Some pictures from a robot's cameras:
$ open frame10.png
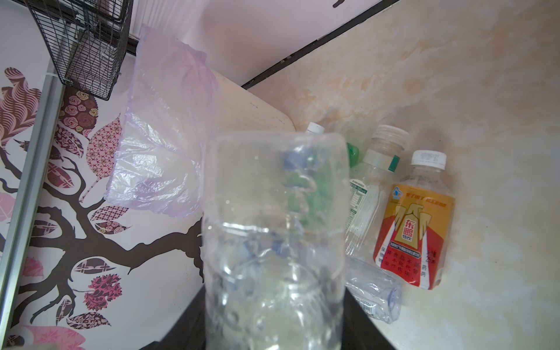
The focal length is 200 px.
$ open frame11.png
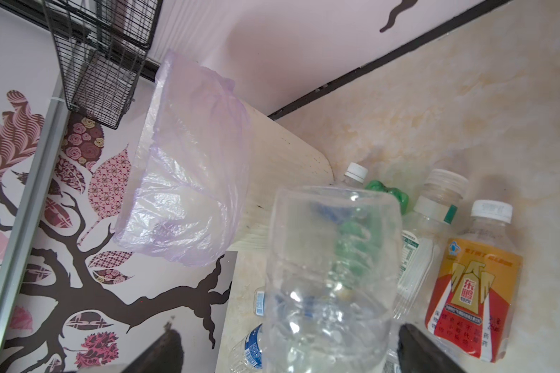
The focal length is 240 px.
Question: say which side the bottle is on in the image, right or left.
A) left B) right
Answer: B

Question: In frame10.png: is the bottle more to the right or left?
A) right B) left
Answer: A

